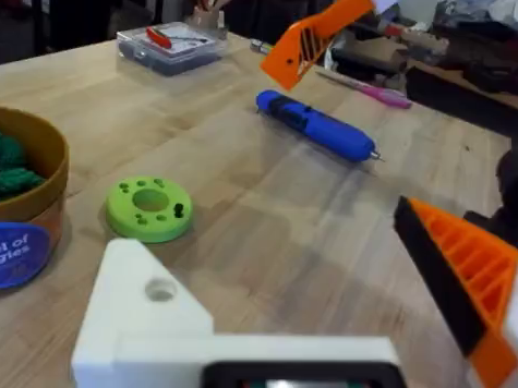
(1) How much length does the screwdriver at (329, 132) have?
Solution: 8.5 in
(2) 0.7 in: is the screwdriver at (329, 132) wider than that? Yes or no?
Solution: yes
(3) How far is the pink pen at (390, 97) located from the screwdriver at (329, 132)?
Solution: 13.1 in
